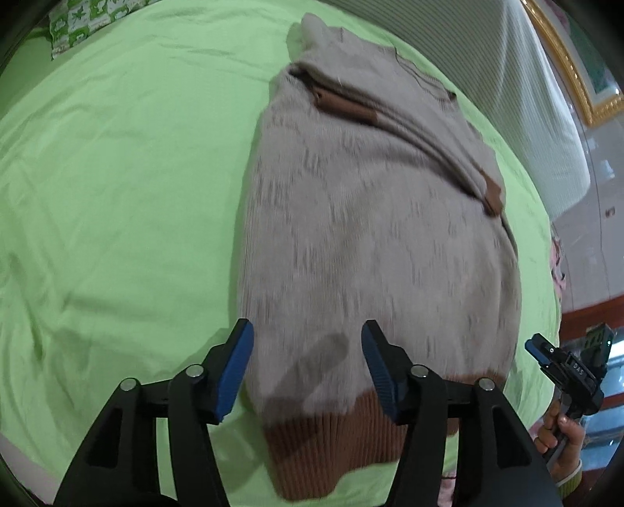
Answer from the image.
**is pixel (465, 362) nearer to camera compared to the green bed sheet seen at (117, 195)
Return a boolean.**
false

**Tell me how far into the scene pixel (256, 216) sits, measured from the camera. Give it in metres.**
Looks like 0.16 m.

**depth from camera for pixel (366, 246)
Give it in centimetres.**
That's 20 cm.

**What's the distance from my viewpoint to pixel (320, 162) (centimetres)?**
The camera is 20 cm from pixel (320, 162).

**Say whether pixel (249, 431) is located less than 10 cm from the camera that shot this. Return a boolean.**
false

